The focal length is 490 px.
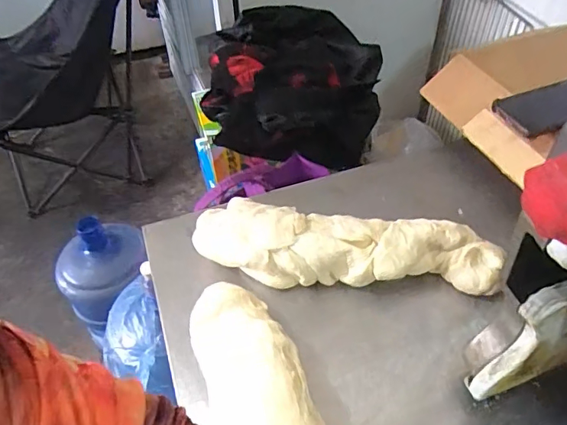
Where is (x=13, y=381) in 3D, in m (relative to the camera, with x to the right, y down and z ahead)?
(-0.124, 0.077, 0.223)

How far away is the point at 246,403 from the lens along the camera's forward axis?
0.442m

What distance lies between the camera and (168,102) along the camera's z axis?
2265mm

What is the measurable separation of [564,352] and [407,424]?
0.158 meters

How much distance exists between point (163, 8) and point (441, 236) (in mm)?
1484

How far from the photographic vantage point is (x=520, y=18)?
1.053 m

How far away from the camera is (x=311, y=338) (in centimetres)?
53.4

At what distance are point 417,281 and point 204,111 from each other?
59.0cm

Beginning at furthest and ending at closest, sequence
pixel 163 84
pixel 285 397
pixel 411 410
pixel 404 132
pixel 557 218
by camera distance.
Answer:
pixel 163 84 > pixel 404 132 > pixel 411 410 > pixel 285 397 > pixel 557 218

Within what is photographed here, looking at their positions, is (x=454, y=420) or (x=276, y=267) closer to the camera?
(x=454, y=420)

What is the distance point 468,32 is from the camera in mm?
1167

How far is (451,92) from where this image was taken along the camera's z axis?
0.764 metres

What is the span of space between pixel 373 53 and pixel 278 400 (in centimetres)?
79.7

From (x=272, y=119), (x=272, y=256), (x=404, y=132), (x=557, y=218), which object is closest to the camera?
(x=557, y=218)

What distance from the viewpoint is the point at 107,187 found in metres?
1.844

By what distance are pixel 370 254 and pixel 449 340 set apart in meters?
0.126

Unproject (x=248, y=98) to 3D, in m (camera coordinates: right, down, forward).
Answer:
(-0.068, -0.220, 0.948)

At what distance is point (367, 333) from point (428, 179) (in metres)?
0.261

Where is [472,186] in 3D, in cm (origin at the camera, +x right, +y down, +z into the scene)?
(27.1, -3.8, 69.8)

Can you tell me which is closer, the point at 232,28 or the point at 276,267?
the point at 276,267

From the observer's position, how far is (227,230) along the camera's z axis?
1.831 feet

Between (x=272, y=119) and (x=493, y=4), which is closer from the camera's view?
(x=272, y=119)

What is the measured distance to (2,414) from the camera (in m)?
0.213
